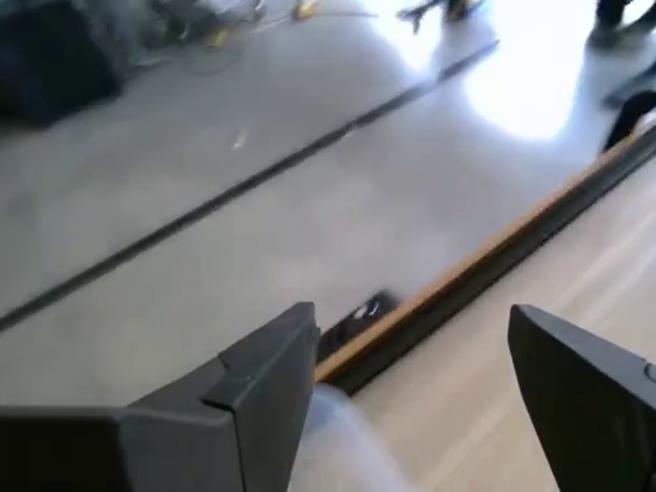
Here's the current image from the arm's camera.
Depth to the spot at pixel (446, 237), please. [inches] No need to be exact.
~59 inches.
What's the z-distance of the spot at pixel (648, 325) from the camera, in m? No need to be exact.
~0.33 metres.
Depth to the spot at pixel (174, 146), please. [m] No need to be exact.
~2.04 metres.
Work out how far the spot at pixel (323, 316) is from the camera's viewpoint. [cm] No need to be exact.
~137 centimetres.
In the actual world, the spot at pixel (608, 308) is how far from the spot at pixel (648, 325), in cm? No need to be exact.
~3 centimetres.
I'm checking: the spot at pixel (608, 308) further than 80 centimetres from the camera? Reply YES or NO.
NO.
